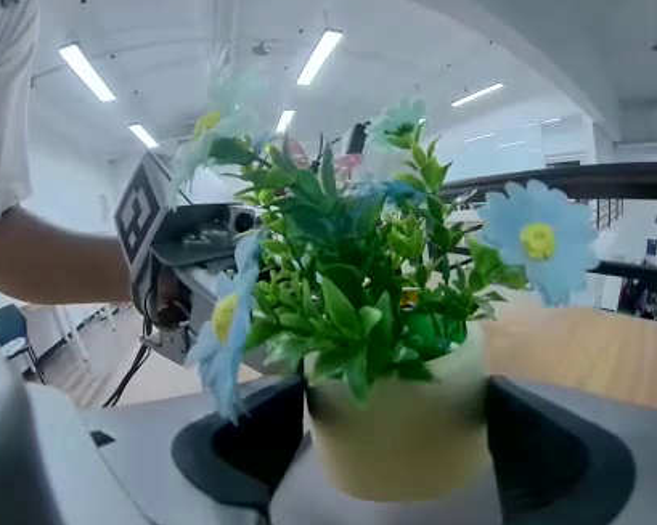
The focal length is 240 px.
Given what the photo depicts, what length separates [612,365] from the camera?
0.150 m

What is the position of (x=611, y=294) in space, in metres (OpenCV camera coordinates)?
(5.943, 0.794, 2.917)

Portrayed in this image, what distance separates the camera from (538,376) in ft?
0.654

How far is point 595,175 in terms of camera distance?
0.286 metres

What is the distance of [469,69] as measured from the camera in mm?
3318

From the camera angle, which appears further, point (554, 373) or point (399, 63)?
point (399, 63)

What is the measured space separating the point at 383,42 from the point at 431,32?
723 millimetres

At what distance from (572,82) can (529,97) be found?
2.458m

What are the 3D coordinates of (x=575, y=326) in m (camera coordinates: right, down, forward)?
(0.373, 0.108, 0.242)

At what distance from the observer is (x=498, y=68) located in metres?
2.931

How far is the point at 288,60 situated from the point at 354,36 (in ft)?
3.580

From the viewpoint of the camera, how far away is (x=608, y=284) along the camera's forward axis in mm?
2872

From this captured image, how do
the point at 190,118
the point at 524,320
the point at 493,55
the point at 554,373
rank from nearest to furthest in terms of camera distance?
the point at 554,373 < the point at 524,320 < the point at 493,55 < the point at 190,118

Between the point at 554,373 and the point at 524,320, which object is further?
the point at 524,320

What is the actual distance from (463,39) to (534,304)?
14.137 ft

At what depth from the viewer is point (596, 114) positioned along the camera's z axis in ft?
5.468

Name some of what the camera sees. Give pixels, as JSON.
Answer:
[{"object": "potted flower", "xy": [370, 313]}]

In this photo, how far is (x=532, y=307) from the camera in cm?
33.6
